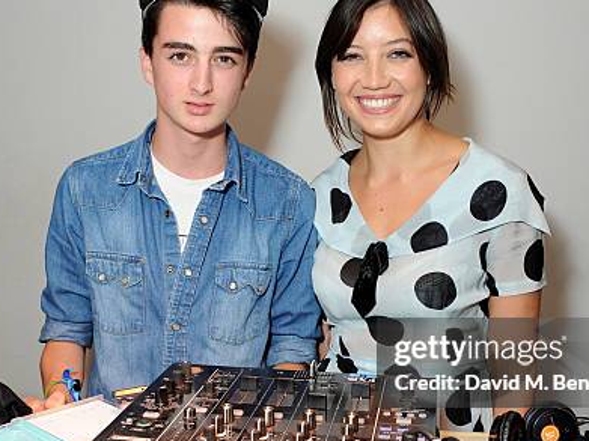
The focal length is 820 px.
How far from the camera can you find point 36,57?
8.57 feet

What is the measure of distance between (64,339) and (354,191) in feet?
2.29

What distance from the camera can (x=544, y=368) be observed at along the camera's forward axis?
169 cm

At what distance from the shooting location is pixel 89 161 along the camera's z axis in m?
1.80

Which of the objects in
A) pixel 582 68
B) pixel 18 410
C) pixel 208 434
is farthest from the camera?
pixel 582 68

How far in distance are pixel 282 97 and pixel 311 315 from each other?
917 mm

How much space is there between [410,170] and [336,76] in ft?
0.81

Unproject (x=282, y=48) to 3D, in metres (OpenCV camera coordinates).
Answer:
(-0.04, -0.51, 2.48)

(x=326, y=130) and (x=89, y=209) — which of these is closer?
(x=89, y=209)

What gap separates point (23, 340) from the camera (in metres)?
2.79

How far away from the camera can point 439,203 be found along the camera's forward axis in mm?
1611

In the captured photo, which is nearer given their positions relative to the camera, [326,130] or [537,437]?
[537,437]

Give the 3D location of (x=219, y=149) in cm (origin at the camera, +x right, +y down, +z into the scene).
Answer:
(-16, -15, 179)

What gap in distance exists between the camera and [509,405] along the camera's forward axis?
1.66m

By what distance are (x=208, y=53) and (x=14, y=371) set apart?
64.6 inches

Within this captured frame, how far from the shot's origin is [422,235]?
1.60m

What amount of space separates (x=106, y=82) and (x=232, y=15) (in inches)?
40.5

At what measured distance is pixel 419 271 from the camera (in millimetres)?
1582

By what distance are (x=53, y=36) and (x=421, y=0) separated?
1397 millimetres

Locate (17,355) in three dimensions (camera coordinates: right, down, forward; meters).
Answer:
(-0.95, 0.46, 2.80)

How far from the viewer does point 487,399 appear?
5.48 feet

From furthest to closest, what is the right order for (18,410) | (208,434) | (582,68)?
(582,68) → (18,410) → (208,434)

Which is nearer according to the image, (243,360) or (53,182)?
(243,360)
